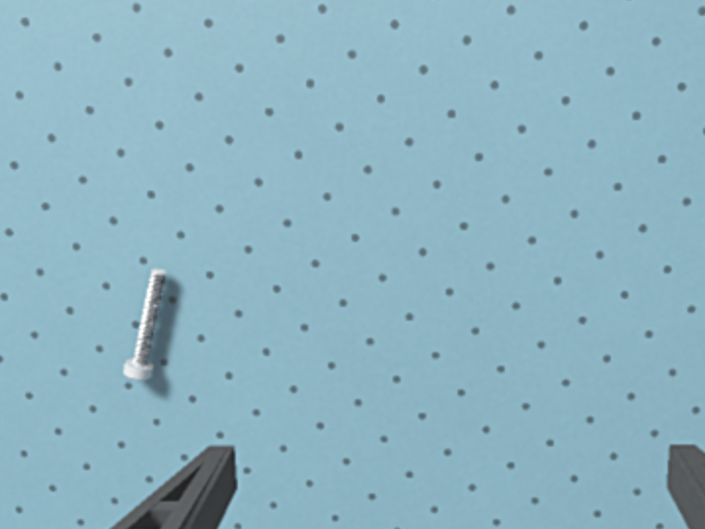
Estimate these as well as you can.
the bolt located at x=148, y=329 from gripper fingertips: 12.3 centimeters
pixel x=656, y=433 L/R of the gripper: right
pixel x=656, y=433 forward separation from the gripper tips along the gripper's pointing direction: 9.1 centimeters
